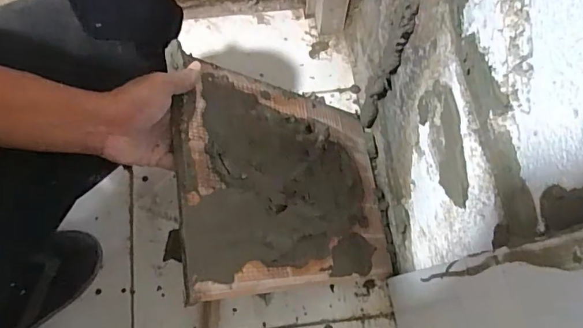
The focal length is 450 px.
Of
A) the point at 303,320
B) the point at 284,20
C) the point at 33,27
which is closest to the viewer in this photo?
the point at 33,27

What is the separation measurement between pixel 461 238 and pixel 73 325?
53.5cm

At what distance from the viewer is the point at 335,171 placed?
0.604 m

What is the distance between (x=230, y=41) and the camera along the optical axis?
78.1 centimetres

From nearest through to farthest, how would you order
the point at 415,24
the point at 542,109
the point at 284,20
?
the point at 542,109, the point at 415,24, the point at 284,20

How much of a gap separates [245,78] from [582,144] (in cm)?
37.4

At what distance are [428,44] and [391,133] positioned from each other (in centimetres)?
19.8

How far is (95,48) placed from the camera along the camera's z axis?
431mm

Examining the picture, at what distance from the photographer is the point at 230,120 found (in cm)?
48.4

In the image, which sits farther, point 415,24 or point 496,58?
point 415,24

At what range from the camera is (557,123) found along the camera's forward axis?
24.9cm

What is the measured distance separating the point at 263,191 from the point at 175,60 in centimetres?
16.1

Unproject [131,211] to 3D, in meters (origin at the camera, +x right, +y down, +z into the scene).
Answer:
(-0.240, 0.071, 0.680)

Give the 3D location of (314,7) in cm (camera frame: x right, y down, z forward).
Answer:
(3.9, -26.4, 76.6)

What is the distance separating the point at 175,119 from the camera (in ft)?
1.418

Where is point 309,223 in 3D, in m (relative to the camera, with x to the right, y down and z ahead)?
(0.020, 0.068, 0.518)

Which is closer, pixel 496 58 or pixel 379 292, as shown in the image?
pixel 496 58

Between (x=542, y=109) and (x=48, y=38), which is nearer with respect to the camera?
(x=542, y=109)

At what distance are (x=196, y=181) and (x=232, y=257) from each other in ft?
0.264

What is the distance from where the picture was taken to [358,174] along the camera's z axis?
64.5cm

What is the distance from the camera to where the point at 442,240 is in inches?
18.03

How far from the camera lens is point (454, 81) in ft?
1.222

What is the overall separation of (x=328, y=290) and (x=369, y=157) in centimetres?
20.7
